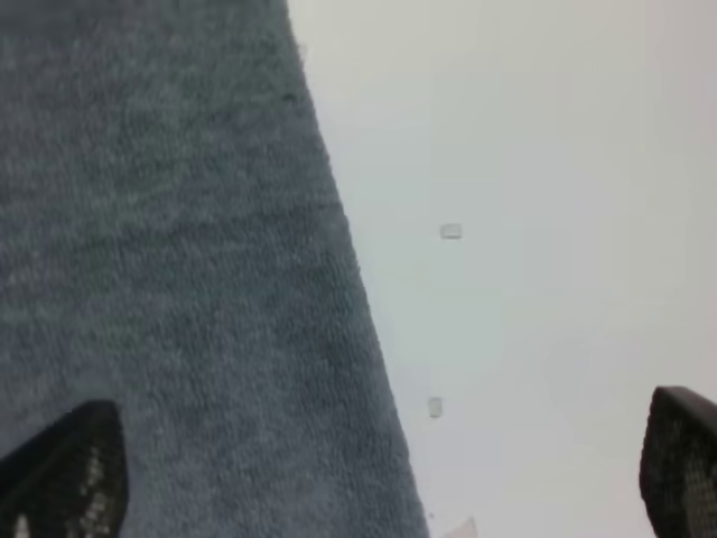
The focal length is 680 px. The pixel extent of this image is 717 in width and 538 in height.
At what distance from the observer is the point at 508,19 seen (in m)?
0.275

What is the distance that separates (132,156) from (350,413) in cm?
9.4

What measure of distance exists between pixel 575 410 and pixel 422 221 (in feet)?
0.327

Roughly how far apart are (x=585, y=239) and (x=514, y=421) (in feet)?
0.268

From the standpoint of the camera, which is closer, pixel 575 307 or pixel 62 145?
pixel 62 145

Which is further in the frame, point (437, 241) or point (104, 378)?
point (437, 241)

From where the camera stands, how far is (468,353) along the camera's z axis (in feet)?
0.836

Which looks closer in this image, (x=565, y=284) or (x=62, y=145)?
(x=62, y=145)

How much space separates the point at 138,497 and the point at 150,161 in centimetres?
8.7

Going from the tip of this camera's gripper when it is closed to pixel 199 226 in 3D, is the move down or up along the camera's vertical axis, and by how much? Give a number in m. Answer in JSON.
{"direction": "up", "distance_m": 0.042}

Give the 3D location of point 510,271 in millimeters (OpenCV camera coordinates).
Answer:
(58, 1, 266)

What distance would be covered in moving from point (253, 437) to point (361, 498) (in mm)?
38

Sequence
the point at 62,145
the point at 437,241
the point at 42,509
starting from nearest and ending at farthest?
the point at 42,509, the point at 62,145, the point at 437,241

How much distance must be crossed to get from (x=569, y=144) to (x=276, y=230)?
0.147 m

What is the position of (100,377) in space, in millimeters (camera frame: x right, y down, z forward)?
(-66, 27, 174)

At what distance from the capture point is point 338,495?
199 mm

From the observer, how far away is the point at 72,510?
0.108 m

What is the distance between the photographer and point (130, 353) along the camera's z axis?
0.584 feet

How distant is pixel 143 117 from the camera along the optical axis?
0.600ft

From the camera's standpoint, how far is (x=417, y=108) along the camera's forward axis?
25.4 centimetres

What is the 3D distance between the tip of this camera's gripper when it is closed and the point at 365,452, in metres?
0.085

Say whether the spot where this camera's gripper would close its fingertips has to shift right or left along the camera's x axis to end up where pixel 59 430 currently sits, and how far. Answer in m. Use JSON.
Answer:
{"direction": "left", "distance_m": 0.048}

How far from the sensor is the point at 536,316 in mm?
270

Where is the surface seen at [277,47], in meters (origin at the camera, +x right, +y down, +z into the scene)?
(-0.025, -0.065, 0.201)

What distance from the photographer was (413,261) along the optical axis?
0.248 m

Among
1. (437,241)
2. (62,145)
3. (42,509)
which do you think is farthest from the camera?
(437,241)

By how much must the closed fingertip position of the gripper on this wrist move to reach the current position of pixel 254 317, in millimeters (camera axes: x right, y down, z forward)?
(-32, -16, 72)
